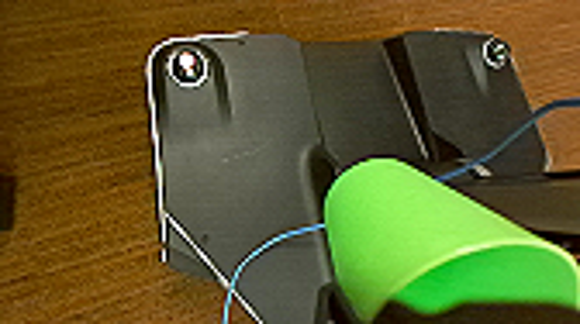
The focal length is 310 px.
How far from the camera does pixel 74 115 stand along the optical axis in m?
0.636

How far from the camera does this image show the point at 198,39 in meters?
0.448

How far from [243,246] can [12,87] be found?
54.6 cm

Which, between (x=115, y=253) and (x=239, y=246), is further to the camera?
(x=115, y=253)

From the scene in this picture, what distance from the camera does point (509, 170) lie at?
530mm

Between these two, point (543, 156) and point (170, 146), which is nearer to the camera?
point (170, 146)

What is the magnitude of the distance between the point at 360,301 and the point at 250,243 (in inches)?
11.58

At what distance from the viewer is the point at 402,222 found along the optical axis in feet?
0.401

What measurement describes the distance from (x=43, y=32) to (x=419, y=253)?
0.832 metres

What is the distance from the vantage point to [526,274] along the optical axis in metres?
0.133

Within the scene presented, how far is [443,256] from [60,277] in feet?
2.469

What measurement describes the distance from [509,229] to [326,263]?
0.311 m

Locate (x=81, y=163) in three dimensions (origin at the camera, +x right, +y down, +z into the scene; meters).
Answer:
(-0.429, 0.003, 0.643)

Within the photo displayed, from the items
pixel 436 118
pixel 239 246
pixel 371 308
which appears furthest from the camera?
pixel 436 118

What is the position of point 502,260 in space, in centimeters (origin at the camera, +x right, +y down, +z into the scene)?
(10.0, 4.6, 14.7)

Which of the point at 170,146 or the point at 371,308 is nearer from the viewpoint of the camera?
the point at 371,308

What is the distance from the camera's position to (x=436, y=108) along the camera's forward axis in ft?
1.724

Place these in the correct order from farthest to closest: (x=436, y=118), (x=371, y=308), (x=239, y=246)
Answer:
(x=436, y=118)
(x=239, y=246)
(x=371, y=308)

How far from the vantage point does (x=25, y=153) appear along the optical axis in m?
0.629

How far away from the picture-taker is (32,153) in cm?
63.6

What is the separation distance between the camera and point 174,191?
0.395 meters

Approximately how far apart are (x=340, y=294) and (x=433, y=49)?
55.4cm

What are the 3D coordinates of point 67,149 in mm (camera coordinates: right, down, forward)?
(-456, -25, 641)
